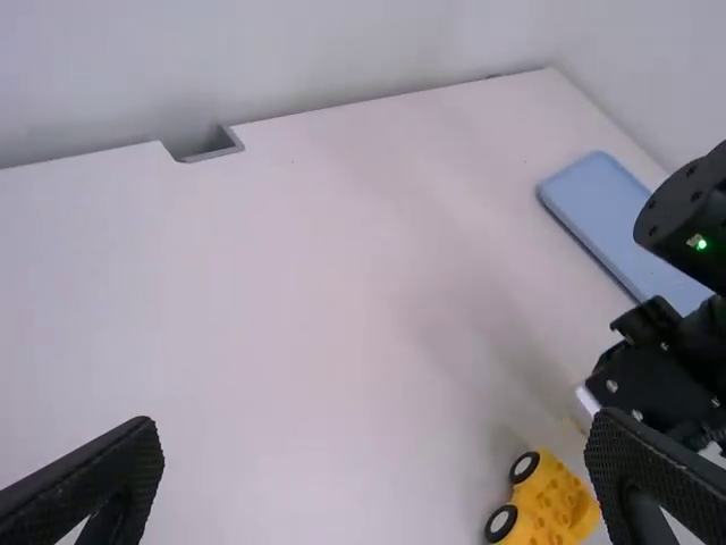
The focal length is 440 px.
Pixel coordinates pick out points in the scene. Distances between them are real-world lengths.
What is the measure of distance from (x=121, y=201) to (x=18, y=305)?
0.330 feet

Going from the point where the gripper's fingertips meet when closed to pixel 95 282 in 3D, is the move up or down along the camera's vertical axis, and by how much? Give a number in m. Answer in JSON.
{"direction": "up", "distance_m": 0.031}

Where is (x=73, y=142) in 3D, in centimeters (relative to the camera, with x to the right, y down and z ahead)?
(-23.6, -10.6, 34.6)

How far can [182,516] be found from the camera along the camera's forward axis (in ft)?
0.769

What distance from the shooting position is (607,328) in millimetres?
488

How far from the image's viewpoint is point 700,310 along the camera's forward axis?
0.898 ft

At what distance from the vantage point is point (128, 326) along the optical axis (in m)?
0.276

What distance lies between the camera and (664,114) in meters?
0.814

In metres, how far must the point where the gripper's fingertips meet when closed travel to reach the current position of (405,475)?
0.228

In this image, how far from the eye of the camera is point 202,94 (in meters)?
0.395

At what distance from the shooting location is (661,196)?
0.826 feet

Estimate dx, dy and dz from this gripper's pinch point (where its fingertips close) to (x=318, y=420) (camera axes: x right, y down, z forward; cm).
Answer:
(-3.7, 6.1, 20.0)

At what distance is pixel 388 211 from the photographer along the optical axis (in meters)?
0.440

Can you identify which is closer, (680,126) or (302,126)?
(302,126)

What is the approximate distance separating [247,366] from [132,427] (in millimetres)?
215

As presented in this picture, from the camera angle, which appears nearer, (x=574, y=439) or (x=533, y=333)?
(x=574, y=439)

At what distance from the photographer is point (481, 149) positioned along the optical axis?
0.591 metres

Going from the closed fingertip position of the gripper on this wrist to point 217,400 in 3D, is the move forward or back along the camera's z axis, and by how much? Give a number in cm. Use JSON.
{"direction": "forward", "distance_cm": 18.0}

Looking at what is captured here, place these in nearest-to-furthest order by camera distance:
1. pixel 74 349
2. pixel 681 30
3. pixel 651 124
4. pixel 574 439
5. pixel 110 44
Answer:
pixel 74 349 < pixel 110 44 < pixel 574 439 < pixel 681 30 < pixel 651 124

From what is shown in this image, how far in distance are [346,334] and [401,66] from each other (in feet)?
1.288

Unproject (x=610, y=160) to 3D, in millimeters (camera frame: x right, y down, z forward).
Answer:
(395, -193, 730)

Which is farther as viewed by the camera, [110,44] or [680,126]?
[680,126]

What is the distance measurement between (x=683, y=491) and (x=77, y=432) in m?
0.271

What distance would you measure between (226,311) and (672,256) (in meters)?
0.274

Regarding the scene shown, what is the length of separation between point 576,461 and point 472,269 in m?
0.193

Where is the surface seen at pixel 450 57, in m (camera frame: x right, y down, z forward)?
(0.112, -0.315, 0.633)

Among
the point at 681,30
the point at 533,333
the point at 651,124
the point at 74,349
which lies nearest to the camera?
the point at 74,349
